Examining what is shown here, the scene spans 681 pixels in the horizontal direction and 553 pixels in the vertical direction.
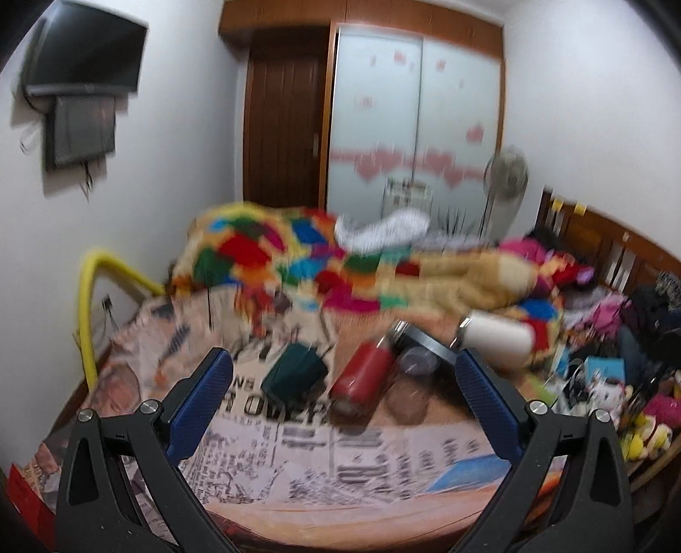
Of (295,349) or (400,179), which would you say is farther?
(400,179)

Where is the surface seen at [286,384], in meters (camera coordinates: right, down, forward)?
(-0.072, 0.144, 0.330)

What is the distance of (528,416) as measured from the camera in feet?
0.201

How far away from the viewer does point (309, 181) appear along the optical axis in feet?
8.738

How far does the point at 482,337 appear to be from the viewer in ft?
1.264

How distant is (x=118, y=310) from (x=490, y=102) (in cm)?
309.5

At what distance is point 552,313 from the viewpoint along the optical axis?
25.96 inches

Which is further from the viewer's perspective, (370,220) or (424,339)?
(370,220)

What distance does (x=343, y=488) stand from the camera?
0.805ft

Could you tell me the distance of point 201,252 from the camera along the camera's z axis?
78.3cm

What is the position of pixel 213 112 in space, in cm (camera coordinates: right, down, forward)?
(-113.0, -144.1, 184.5)

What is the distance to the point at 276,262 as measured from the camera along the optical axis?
842 mm

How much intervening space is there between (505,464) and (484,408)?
1.051 feet

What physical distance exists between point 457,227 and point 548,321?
1746mm

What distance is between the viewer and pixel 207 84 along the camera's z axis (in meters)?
1.604

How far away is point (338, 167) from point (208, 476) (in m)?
2.170

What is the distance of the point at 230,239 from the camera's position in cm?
79.6

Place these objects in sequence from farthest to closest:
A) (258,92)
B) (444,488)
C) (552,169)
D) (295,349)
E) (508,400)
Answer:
(258,92) → (552,169) → (295,349) → (444,488) → (508,400)

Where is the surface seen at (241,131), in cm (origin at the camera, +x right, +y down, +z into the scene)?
(-106.2, -153.7, 240.6)

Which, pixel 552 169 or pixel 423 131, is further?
pixel 423 131

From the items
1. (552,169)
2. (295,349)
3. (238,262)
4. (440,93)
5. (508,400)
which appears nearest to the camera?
(508,400)

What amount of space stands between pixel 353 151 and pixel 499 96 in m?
1.473

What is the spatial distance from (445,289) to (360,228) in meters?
0.530
